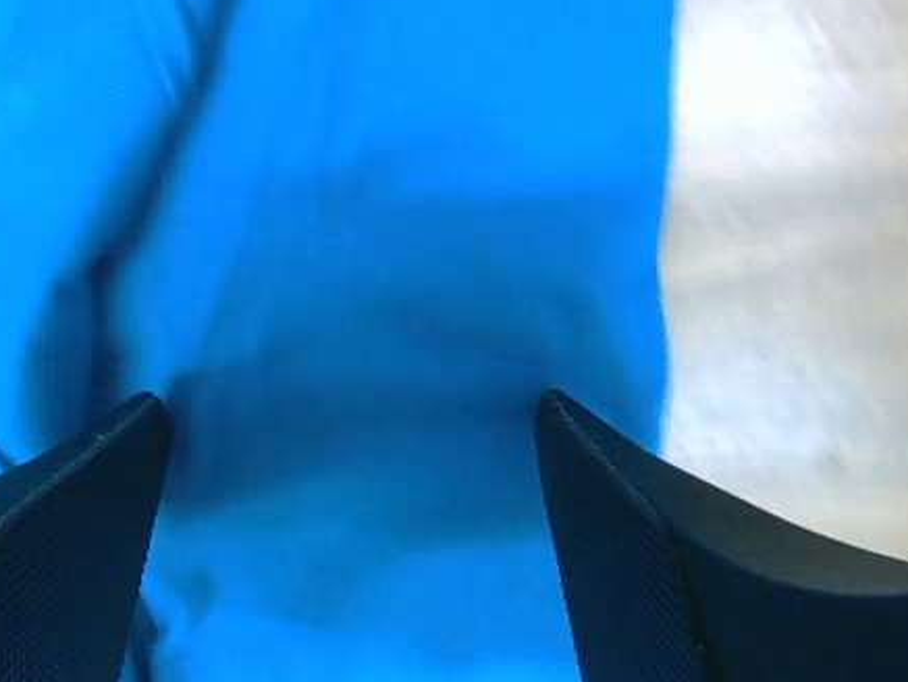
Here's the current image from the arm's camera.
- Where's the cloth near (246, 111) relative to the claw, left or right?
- left
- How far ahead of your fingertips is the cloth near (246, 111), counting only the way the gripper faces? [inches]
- 1.5 in
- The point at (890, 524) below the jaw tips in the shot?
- yes
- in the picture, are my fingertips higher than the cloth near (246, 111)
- no
